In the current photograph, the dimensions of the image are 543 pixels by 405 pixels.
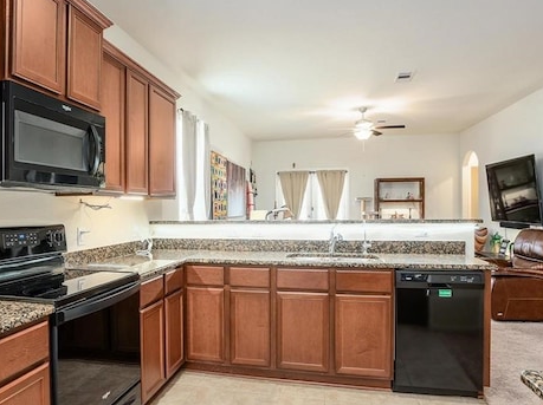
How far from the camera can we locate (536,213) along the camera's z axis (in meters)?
5.26

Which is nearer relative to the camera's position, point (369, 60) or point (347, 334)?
point (347, 334)

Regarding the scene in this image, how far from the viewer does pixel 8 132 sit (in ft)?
5.11

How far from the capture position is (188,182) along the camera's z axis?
4.24 metres

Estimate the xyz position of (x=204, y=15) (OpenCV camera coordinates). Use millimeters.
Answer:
(-508, -1395, 2896)

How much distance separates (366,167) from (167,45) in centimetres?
582

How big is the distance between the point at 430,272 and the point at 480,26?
6.73 ft

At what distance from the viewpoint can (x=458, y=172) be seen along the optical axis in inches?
320

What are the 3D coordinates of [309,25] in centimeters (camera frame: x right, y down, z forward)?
(29, -141, 314)

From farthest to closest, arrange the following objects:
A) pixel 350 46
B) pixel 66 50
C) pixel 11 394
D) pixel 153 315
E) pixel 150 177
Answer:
pixel 350 46
pixel 150 177
pixel 153 315
pixel 66 50
pixel 11 394

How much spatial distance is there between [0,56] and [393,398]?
2961 mm

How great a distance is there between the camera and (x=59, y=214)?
241cm

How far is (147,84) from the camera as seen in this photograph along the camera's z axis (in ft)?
9.63

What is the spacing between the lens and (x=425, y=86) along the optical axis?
15.9 feet

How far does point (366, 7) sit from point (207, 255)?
2206 millimetres

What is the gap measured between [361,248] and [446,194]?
18.7ft

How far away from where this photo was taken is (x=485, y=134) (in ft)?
22.3

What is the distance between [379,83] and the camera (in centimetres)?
466

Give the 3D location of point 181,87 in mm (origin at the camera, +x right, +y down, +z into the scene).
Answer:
(-1004, -1273, 4296)

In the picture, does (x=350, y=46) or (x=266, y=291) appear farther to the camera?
(x=350, y=46)

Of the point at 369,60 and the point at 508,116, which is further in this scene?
the point at 508,116

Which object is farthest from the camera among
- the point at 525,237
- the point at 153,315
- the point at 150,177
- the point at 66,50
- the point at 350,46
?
the point at 525,237

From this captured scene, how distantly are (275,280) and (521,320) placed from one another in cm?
326
